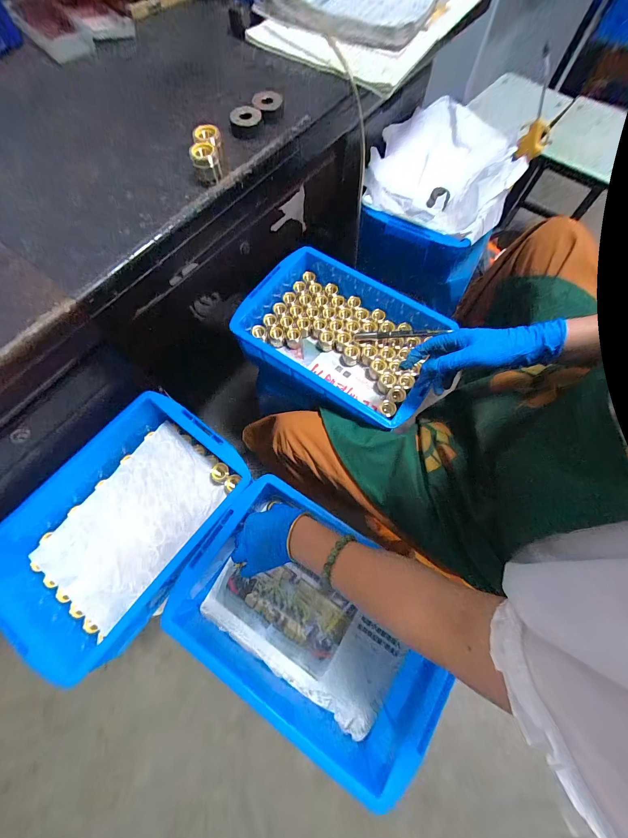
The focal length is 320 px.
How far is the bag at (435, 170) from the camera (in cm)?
69.1
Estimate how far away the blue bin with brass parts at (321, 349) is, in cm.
58.7
